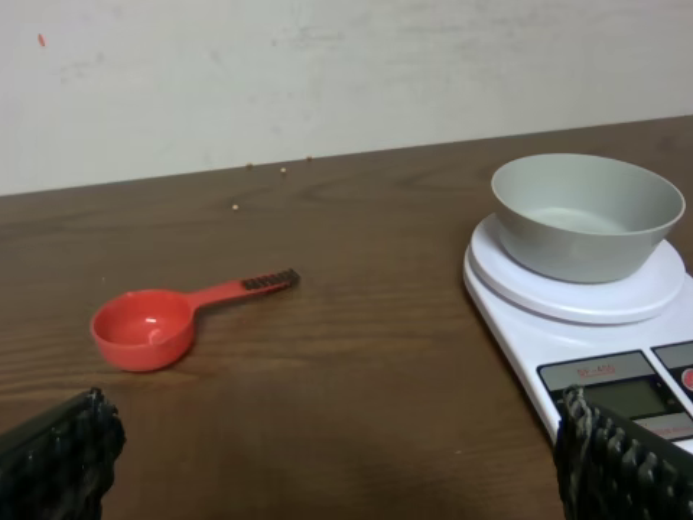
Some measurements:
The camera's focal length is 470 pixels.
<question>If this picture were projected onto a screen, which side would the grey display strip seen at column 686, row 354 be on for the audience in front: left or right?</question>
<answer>right</answer>
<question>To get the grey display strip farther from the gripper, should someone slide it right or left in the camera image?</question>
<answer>right</answer>
